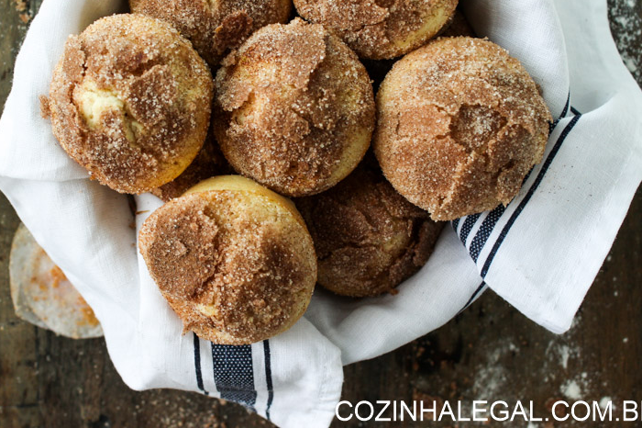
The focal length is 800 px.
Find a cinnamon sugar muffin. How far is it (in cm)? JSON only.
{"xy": [459, 126], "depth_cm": 29.3}
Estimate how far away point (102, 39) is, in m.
0.293
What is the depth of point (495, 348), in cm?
41.2
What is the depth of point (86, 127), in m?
0.290
